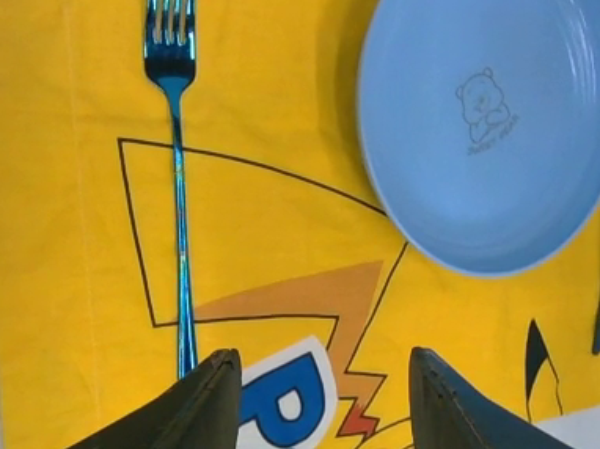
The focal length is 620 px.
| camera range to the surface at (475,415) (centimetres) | 10 |
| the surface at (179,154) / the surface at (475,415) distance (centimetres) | 23 |
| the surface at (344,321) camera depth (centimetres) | 35 |
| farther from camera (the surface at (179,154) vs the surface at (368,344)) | surface at (368,344) |
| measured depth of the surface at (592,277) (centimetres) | 44 |
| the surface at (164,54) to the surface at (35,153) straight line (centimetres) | 7 |
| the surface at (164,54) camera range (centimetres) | 29 |
